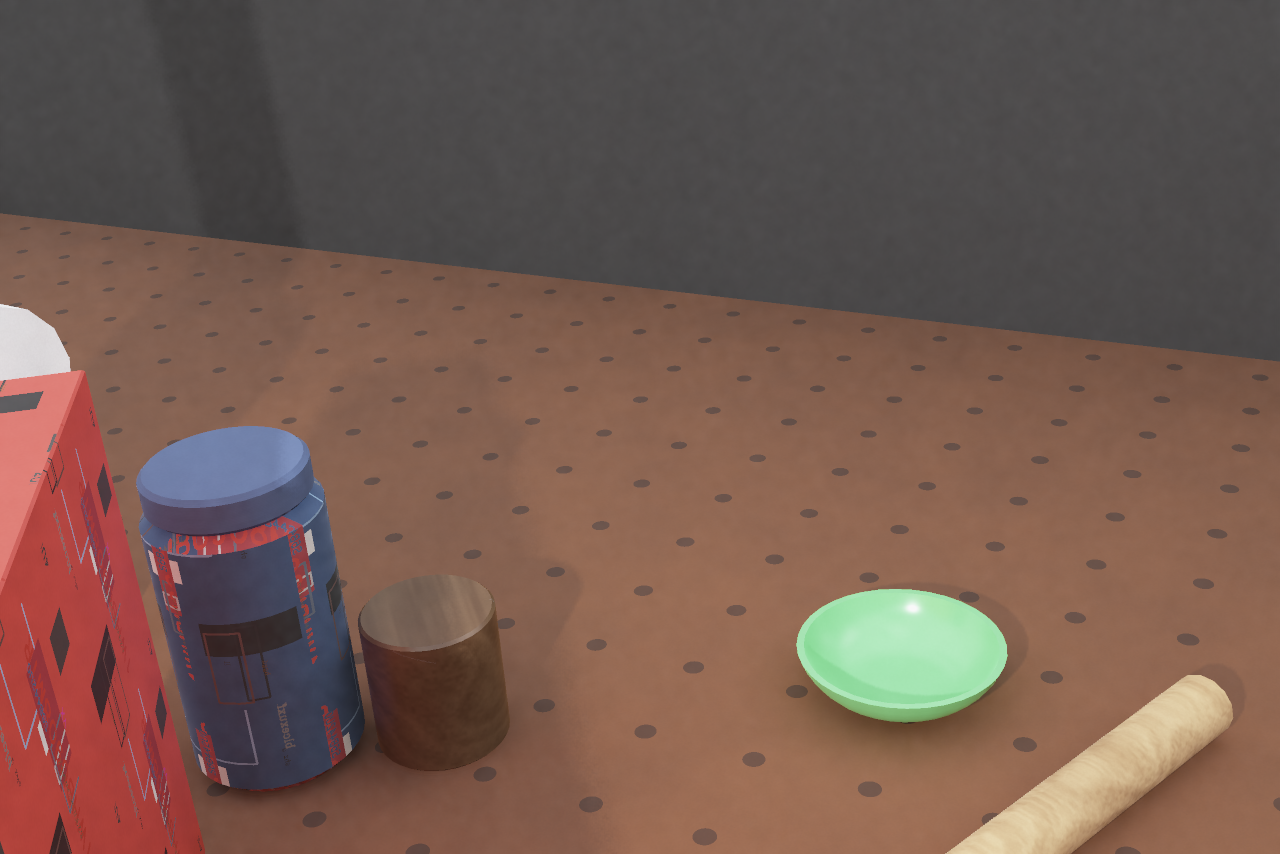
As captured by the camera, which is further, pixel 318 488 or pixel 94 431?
pixel 318 488

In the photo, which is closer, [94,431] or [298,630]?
[94,431]

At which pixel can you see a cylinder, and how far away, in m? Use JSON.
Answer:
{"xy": [435, 671], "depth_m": 0.571}

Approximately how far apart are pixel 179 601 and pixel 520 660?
166 millimetres

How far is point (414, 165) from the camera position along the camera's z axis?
1110 mm

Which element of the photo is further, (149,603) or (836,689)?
(149,603)

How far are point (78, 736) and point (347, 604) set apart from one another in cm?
30.7

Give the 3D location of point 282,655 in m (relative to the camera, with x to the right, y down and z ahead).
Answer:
(-0.135, 0.086, 0.558)

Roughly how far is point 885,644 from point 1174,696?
12.5 cm

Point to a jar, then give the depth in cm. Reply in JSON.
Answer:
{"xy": [251, 606], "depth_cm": 54.5}

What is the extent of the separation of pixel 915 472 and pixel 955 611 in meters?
0.164

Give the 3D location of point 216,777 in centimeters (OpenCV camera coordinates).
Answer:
(-16.7, 13.9, 58.5)

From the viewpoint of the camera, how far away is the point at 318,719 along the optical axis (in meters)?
0.578

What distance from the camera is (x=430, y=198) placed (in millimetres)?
1116

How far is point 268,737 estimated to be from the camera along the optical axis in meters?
0.570

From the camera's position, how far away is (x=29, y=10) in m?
1.217

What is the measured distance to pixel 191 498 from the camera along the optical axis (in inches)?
20.88

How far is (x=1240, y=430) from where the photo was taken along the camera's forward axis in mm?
810

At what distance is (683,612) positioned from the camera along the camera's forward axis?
2.246ft
